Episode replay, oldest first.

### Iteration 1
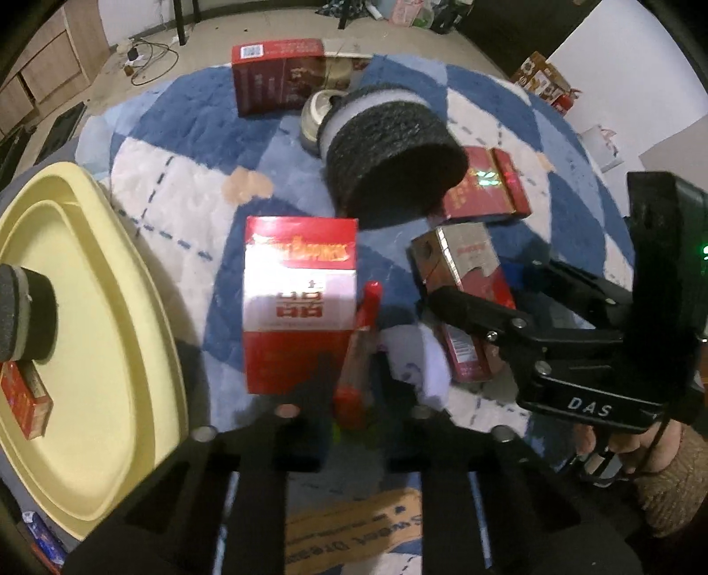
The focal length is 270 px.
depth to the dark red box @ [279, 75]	12.5 centimetres
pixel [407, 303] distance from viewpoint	16.4 centimetres
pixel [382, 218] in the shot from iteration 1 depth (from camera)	15.2 centimetres

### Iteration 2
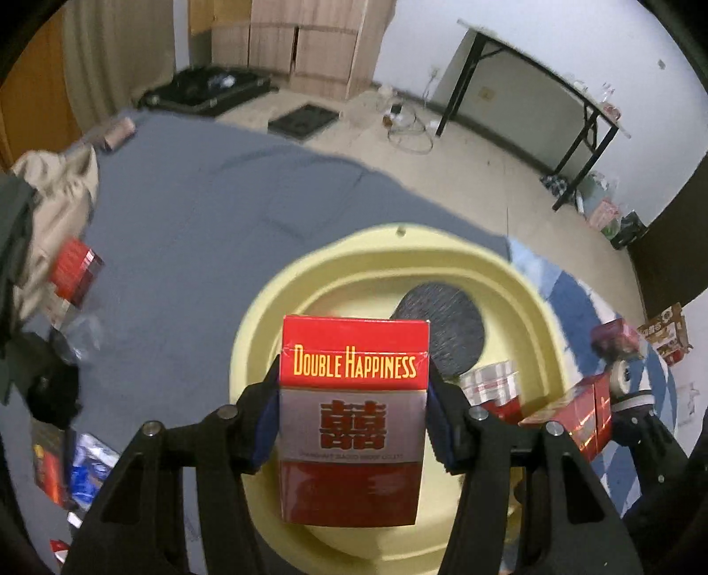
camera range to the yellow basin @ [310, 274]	18.2 centimetres
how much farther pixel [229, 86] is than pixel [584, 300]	73.2 centimetres
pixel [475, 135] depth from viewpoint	148.4 centimetres
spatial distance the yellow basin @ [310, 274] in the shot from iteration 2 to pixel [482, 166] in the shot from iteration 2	150.8 centimetres

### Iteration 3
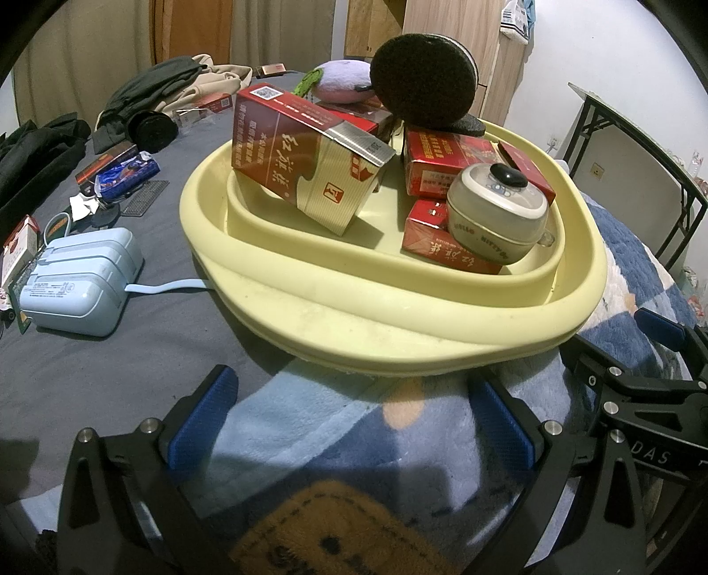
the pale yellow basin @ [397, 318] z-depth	7.4 centimetres
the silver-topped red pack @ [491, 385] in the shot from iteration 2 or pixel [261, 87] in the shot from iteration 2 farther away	pixel [261, 87] in the shot from iteration 2
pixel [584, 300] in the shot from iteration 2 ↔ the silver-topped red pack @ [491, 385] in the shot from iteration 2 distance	22.6 centimetres
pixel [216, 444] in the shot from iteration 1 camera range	6.3 centimetres
